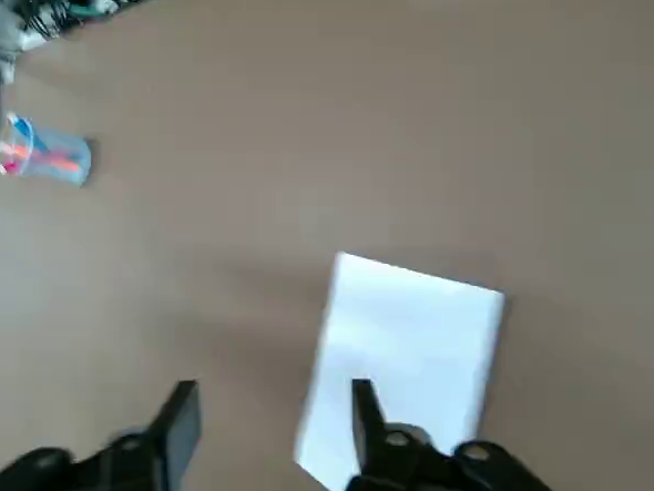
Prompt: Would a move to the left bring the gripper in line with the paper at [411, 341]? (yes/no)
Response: No

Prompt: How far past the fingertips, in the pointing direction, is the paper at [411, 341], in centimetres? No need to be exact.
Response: 20 cm

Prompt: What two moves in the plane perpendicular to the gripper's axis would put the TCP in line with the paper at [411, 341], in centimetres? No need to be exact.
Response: Right 10 cm and down 5 cm

